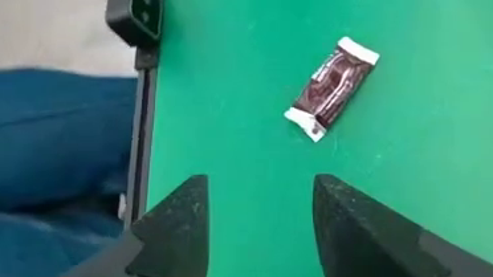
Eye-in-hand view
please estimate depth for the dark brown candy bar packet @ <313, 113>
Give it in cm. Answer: 31.0 cm
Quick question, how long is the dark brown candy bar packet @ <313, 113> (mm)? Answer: 74 mm
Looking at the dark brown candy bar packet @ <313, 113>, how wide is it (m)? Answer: 0.031 m
